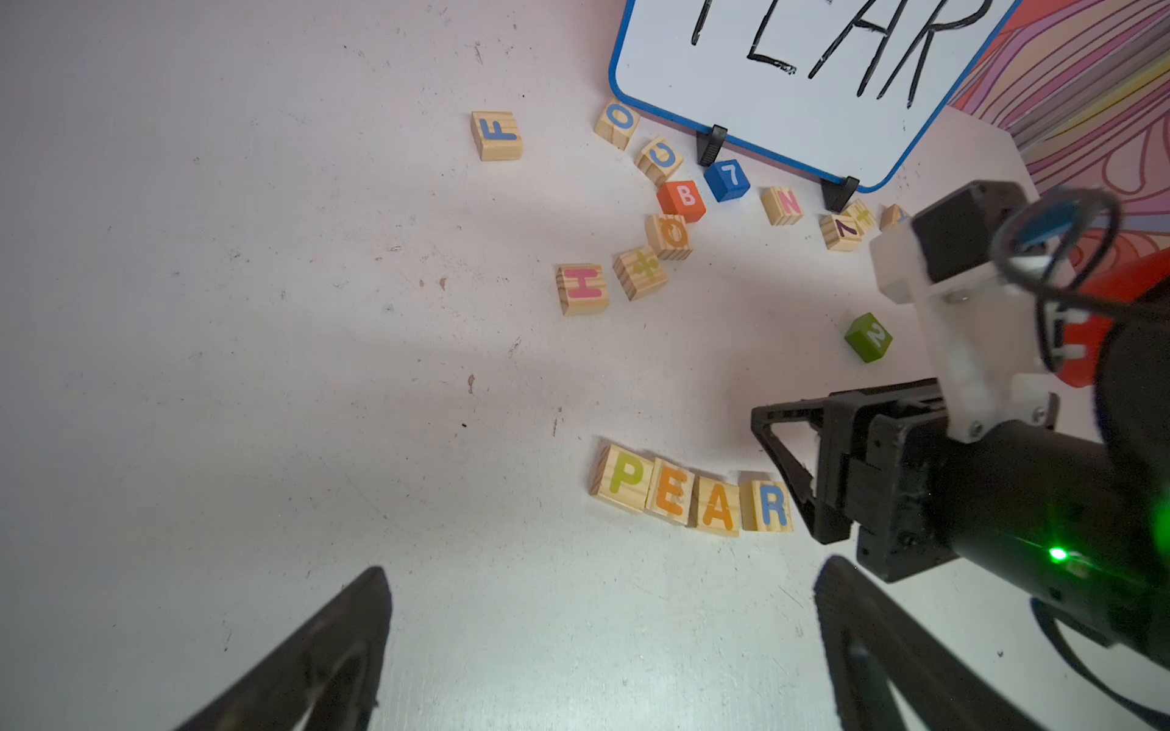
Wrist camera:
Given that the green cube @ (867, 336) won't move, must the block @ (493, 125) go left or right to reach it?
Answer: Right
The block @ (493, 125) stays put; if you carried the blue cube @ (725, 176) there, would you move it right or left across the image?
Answer: Left
From this view, does the block @ (493, 125) appear wider than 70 millimeters? (yes/no)
Answer: No
From the green cube @ (867, 336), is the block @ (493, 125) down or up in the frame?
Answer: Up
